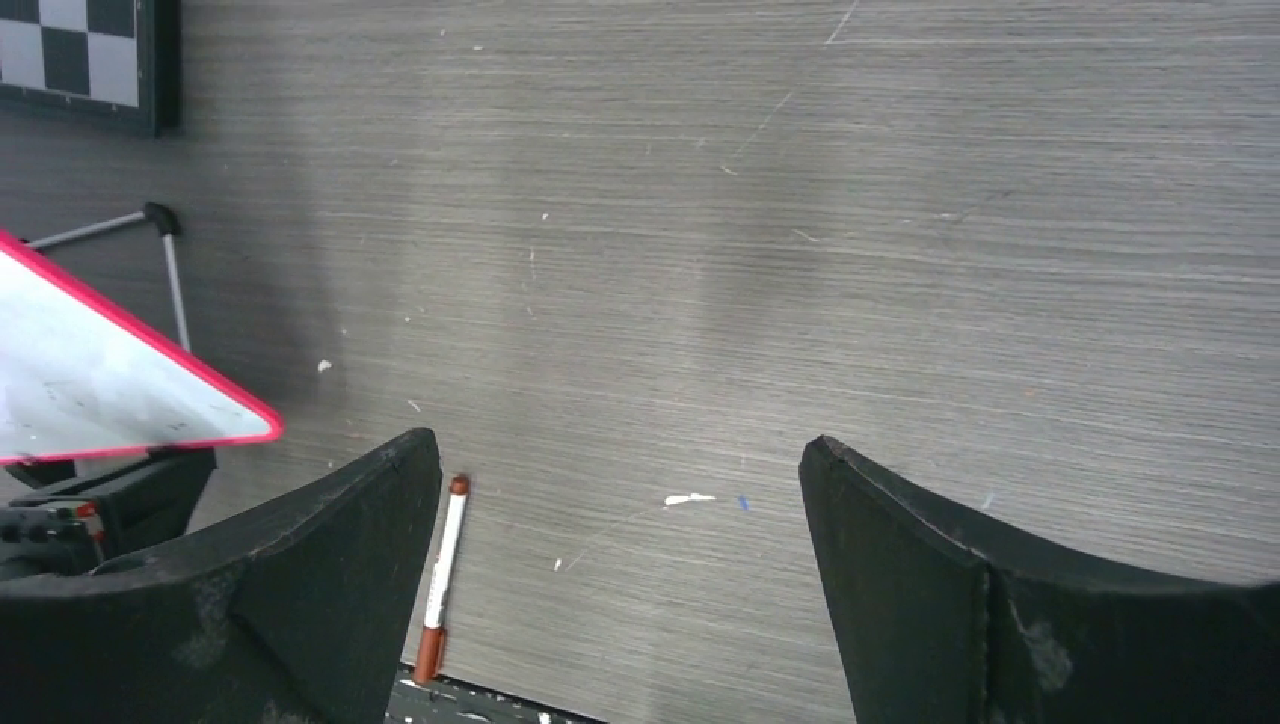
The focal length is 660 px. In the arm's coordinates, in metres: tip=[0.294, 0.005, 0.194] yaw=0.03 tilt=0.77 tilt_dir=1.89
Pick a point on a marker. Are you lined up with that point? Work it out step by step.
Marker: pixel (459, 486)
Spot straight below the gripper: (723, 354)
Gap right in the image ≈ -0.151 m
Gap up in the image ≈ -0.082 m
Image right, in the arm's axes = (cos(yaw), sin(yaw)) = (cos(0.03), sin(0.03)) = (1.000, 0.030)
Image up, in the arm's axes = (-sin(yaw), cos(yaw)) = (-0.030, 1.000)
Move = gap right · image right + gap up · image up = -0.151 · (1.000, 0.030) + (-0.082) · (-0.030, 1.000) = (-0.149, -0.087) m
Goal = tip + move = (0.294, 0.005) + (-0.149, -0.087) = (0.145, -0.082) m
Length of the move = √((-0.149)² + (-0.087)²) = 0.173 m
Lined up (within 0.02 m)? 0.173 ≥ 0.02, so no
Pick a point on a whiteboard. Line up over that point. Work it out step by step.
Whiteboard: pixel (109, 392)
Spot straight below the gripper: (723, 354)
Gap right in the image ≈ -0.320 m
Gap up in the image ≈ -0.022 m
Image right, in the arm's axes = (cos(yaw), sin(yaw)) = (cos(0.03), sin(0.03)) = (1.000, 0.030)
Image up, in the arm's axes = (-sin(yaw), cos(yaw)) = (-0.030, 1.000)
Move = gap right · image right + gap up · image up = -0.320 · (1.000, 0.030) + (-0.022) · (-0.030, 1.000) = (-0.319, -0.032) m
Goal = tip + move = (0.294, 0.005) + (-0.319, -0.032) = (-0.025, -0.027) m
Length of the move = √((-0.319)² + (-0.032)²) = 0.321 m
Lined up to begin with (within 0.02 m)? 0.321 ≥ 0.02, so no
